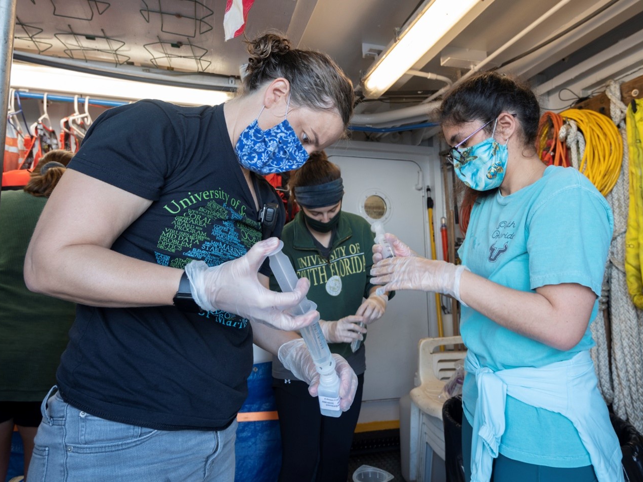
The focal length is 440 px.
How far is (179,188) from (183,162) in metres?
0.06

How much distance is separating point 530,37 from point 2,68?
283cm

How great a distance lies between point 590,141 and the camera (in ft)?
7.44

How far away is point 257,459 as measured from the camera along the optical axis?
2373 mm

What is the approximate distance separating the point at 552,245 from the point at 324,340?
0.58 metres

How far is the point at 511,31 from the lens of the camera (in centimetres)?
264

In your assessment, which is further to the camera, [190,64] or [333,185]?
[190,64]

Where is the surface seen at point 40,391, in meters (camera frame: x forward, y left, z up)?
(1.77, 1.14, -0.61)

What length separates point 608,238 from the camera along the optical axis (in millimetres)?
1082

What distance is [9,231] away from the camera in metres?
1.76

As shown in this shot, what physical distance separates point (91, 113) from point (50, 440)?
2884mm

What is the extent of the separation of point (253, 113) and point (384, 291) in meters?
0.63

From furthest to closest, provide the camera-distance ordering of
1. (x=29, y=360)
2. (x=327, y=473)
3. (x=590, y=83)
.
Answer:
(x=590, y=83) → (x=327, y=473) → (x=29, y=360)

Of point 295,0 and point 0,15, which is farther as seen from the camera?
point 295,0

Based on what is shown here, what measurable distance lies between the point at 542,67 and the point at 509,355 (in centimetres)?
234

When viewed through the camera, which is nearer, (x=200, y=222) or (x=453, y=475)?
(x=200, y=222)

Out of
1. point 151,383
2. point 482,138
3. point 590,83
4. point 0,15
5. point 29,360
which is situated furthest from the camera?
point 590,83

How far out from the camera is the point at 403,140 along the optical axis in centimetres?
403

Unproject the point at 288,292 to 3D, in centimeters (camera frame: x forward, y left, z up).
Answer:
(83, 6, -10)

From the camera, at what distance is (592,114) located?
2.34 m

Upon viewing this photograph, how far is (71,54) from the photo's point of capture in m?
2.77

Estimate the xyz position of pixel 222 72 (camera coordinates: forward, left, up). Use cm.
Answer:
(305, 69, 118)

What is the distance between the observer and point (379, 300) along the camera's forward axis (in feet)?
6.92
